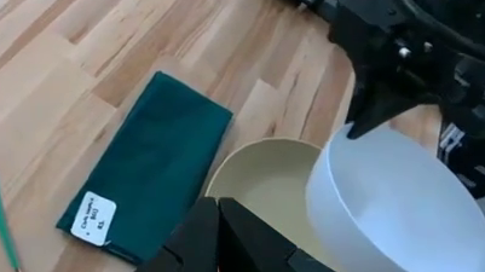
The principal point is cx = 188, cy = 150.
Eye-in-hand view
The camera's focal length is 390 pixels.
> What is the 3D position of the white tag relative to the camera, given as x, y, z in cm with axes x right, y down, z forward?
(-9.5, 6.6, 39.9)
